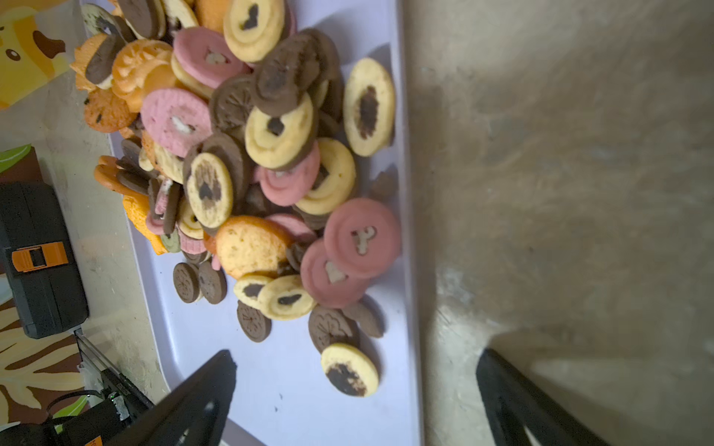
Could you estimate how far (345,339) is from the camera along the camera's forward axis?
0.405ft

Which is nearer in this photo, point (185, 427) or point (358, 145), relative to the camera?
point (185, 427)

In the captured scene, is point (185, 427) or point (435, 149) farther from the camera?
point (435, 149)

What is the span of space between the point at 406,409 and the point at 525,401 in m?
0.07

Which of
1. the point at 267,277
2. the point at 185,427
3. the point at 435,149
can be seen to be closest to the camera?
the point at 185,427

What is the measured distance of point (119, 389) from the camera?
39.5 cm

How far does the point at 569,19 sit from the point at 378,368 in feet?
0.46

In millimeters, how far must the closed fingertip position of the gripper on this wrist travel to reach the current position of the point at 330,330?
36

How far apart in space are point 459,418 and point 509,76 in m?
0.12

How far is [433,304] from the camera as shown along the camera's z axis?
105mm

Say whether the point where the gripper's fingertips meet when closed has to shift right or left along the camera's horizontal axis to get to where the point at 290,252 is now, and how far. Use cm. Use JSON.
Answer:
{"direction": "left", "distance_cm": 3.1}

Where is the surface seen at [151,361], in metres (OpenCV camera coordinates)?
(-0.259, 0.165, 0.317)

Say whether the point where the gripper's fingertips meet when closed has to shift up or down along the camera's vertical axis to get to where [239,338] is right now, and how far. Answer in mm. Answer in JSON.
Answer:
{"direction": "down", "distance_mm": 30}

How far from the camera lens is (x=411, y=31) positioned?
0.09 m

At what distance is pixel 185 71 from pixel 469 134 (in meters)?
0.12

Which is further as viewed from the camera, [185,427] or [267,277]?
[267,277]

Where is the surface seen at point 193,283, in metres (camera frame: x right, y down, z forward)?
(-0.124, 0.044, 0.191)

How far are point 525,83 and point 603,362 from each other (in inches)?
3.32

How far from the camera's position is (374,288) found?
0.12 meters

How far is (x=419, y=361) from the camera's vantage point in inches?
4.17

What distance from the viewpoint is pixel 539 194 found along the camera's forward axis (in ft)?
0.26

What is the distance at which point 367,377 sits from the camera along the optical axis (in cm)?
11.8

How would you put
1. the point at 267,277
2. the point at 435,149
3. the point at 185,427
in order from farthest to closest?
the point at 267,277
the point at 435,149
the point at 185,427

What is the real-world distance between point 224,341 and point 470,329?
185mm

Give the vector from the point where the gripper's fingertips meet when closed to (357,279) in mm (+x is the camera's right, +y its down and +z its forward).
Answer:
(0, -28, 13)

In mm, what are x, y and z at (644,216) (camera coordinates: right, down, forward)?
(79, -2, 68)

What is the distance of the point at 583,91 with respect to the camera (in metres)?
0.07
